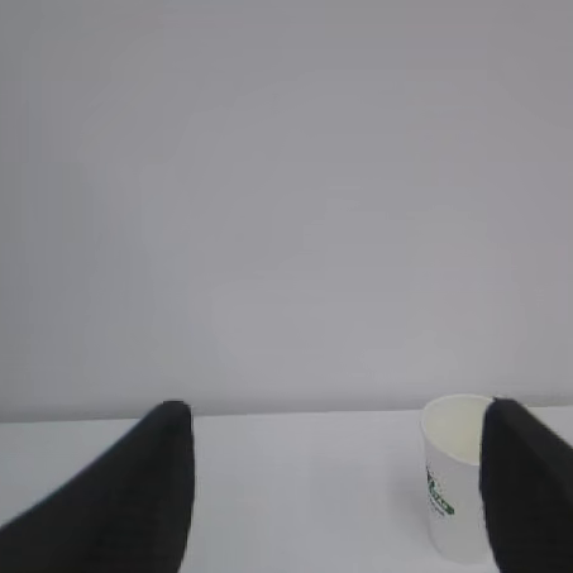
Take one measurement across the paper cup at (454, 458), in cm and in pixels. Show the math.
Actual size ≈ 13.4 cm
Edges: (453, 560), (456, 395)
Size in pixels = √((456 − 453)² + (560 − 395)²) = 165 px
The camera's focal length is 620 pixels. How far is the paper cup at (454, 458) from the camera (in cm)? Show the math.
Depth = focal length × actual size ÷ size in pixels = 620 × 13.4 ÷ 165 = 50.4 cm
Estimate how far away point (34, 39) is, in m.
0.539
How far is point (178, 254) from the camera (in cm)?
63.5
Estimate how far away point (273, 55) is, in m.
0.547
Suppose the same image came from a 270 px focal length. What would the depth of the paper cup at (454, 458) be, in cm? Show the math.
Depth = focal length × actual size ÷ size in pixels = 270 × 13.4 ÷ 165 = 21.9 cm
